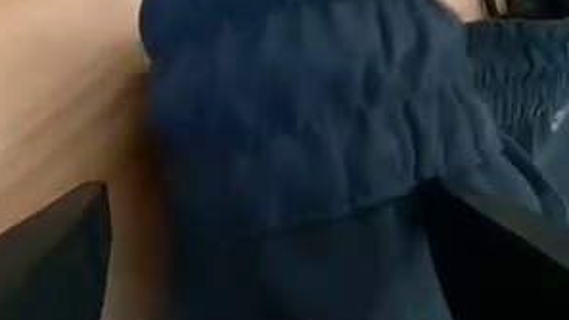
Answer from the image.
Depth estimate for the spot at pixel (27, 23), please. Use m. 0.114m or so.
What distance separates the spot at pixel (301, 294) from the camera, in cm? The depth is 11.1cm.
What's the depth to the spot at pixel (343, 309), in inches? I'd estimate 4.4in.
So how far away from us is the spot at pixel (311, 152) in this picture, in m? Roughly 0.111m.
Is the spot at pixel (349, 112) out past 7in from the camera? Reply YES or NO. NO
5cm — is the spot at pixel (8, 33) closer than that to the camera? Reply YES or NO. NO
